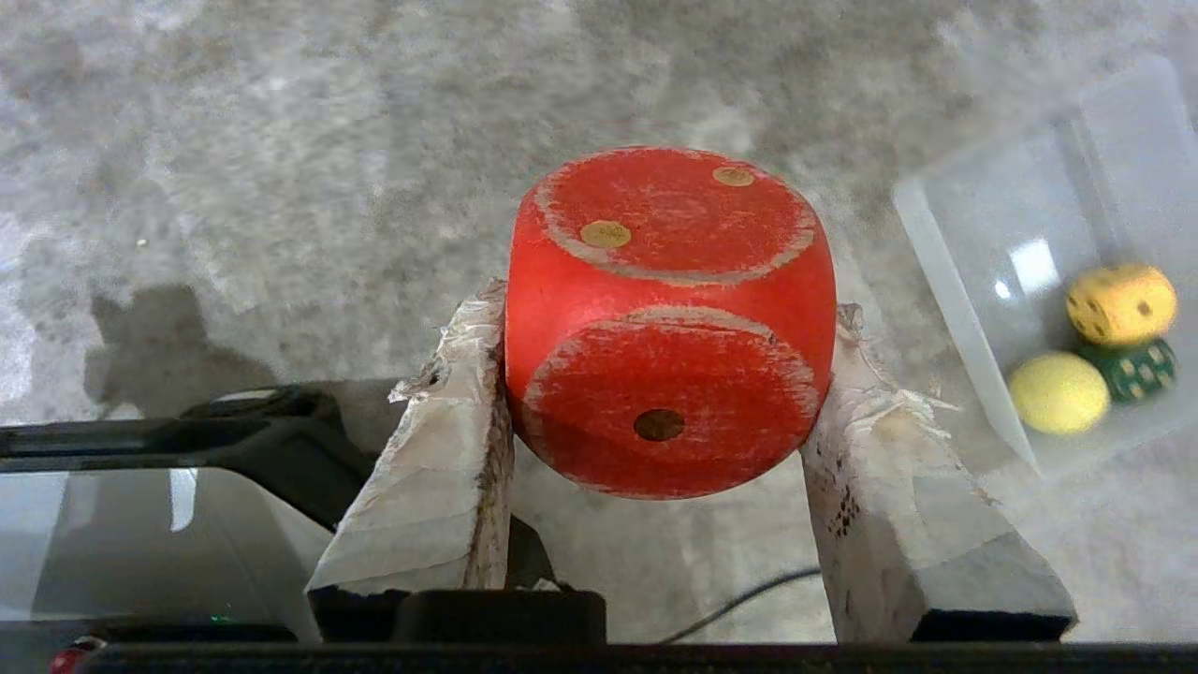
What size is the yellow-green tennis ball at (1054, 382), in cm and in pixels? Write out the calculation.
True span ≈ 7.0 cm
Edge pixels: (1044, 355), (1075, 432)
Span in pixels = √((1075 − 1044)² + (432 − 355)²) = 83 px
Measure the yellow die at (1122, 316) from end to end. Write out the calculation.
True span ≈ 6.1 cm
Edge pixels: (1117, 267), (1126, 344)
Span in pixels = √((1126 − 1117)² + (344 − 267)²) = 78 px
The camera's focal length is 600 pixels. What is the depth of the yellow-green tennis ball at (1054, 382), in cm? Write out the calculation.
Distance = focal length × true span ÷ span in pixels = 600 × 7.0 ÷ 83 = 50.6 cm
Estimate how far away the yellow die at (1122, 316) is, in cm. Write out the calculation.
Distance = focal length × true span ÷ span in pixels = 600 × 6.1 ÷ 78 = 46.9 cm
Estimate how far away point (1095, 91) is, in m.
0.466
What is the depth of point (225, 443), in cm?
35.4
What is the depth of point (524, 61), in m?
0.503
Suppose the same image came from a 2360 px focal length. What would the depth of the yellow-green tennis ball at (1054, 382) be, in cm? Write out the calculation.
Distance = focal length × true span ÷ span in pixels = 2360 × 7.0 ÷ 83 = 199.0 cm
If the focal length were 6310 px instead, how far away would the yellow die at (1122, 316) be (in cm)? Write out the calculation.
Distance = focal length × true span ÷ span in pixels = 6310 × 6.1 ÷ 78 = 493.5 cm
